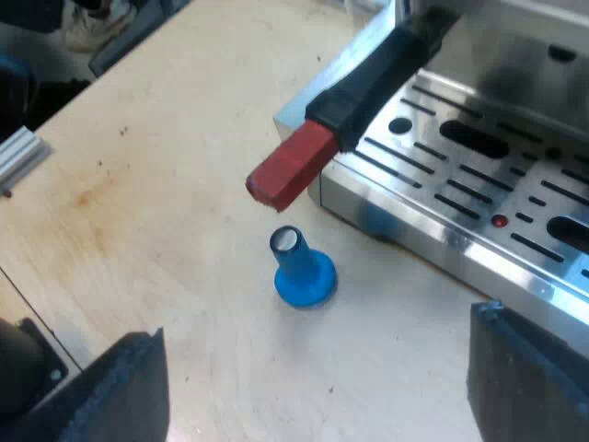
Q: The spot at (554,270): less than 8 inches from camera? Write 1 for yes and 0 for no.
A: 0
Q: I'd like the distance from the camera to the spot at (563,99). Answer in inches.
A: 15.5 inches
Q: For this image, determine the depth of the spot at (418,369). Answer in inches.
A: 15.8 inches
Q: between the spot at (541,391) and the spot at (184,346) which is further from camera
A: the spot at (184,346)
Q: Kindly provide the distance between the spot at (184,346) and the spot at (563,99). Answer in inches.
A: 13.4 inches
